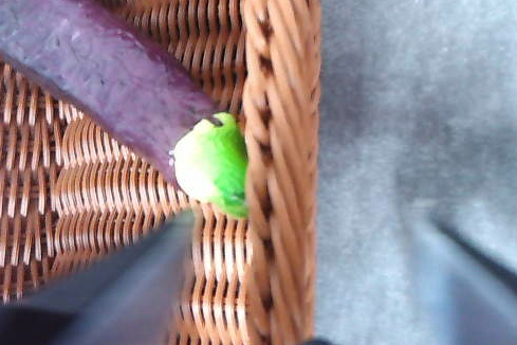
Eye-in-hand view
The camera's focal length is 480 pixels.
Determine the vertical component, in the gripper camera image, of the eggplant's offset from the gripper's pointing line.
up: 30 mm
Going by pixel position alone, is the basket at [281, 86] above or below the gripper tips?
above
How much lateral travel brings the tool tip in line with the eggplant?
left: 74 mm
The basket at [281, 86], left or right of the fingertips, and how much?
left: 7 mm
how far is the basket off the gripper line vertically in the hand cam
up: 42 mm
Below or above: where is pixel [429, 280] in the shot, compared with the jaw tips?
below
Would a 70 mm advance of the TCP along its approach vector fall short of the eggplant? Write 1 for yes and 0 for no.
0
